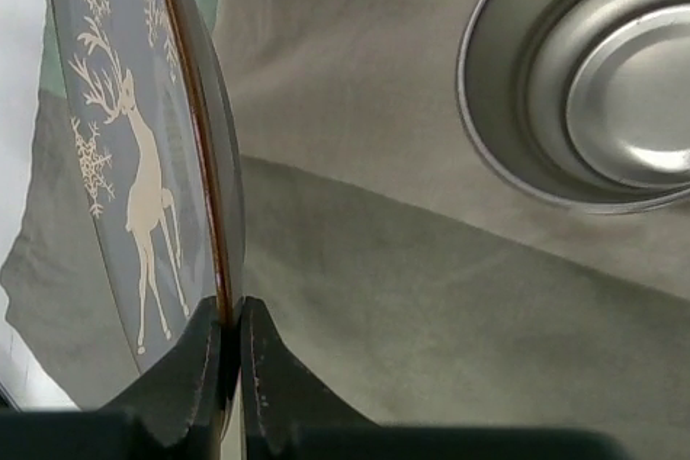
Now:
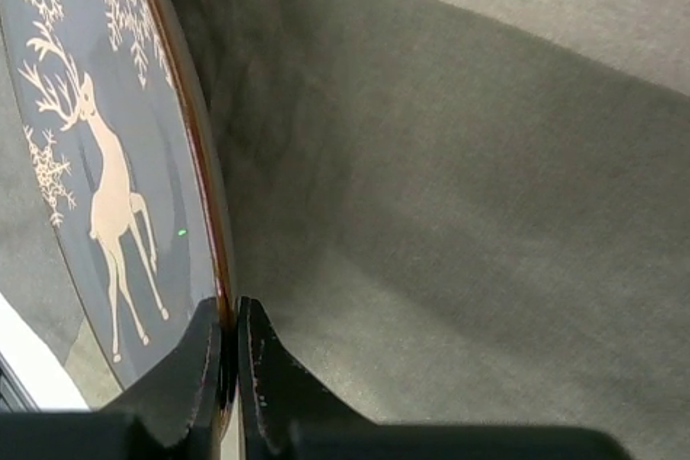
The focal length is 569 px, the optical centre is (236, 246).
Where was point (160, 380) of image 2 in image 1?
on the gripper
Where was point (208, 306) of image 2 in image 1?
on the gripper
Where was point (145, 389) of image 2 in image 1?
on the gripper
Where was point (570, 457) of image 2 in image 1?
on the gripper
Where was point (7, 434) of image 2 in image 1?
on the gripper
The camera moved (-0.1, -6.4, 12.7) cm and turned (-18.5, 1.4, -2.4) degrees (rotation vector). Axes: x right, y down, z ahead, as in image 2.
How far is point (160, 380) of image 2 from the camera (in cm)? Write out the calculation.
Same point in image 1: it moves with the camera, so can't triangulate
Depth by eye ≈ 9.1 cm
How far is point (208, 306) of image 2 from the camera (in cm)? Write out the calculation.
Same point in image 1: it moves with the camera, so can't triangulate
Depth by eye ≈ 13.2 cm
